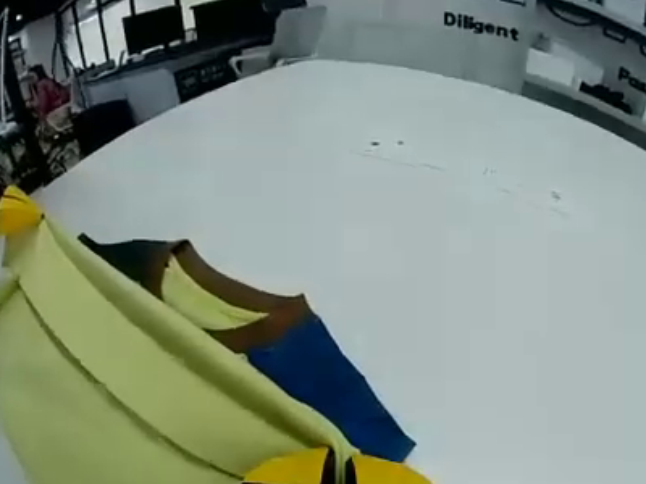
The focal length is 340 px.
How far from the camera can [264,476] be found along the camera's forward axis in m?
0.08

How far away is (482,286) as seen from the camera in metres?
0.24

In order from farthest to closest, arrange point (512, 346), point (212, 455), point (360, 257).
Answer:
1. point (360, 257)
2. point (512, 346)
3. point (212, 455)

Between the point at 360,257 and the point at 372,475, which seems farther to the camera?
the point at 360,257

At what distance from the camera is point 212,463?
0.11 metres

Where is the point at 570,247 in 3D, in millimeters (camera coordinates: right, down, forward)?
(243, -4, 272)

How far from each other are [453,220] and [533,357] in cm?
15.1

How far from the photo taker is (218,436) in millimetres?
120

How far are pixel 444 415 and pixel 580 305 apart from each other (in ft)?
0.53

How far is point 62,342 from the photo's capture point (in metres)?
0.16

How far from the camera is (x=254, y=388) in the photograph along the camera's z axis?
0.13m

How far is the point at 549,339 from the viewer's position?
0.20m

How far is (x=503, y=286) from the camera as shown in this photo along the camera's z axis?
23.6cm

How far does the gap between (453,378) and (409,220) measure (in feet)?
0.51

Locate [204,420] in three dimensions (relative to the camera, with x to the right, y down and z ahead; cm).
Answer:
(-5.2, 7.4, 12.5)

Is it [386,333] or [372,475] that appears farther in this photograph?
[386,333]

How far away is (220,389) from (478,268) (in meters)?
0.21

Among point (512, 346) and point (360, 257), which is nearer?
point (512, 346)

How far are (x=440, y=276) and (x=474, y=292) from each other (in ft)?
0.09

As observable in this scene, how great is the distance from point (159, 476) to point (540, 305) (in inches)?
10.58

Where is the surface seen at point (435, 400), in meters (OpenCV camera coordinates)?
(0.064, 0.088, 0.169)

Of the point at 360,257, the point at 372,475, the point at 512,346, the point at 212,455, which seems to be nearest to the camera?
the point at 372,475

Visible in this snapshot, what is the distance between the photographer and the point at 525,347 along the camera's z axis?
7.57 inches
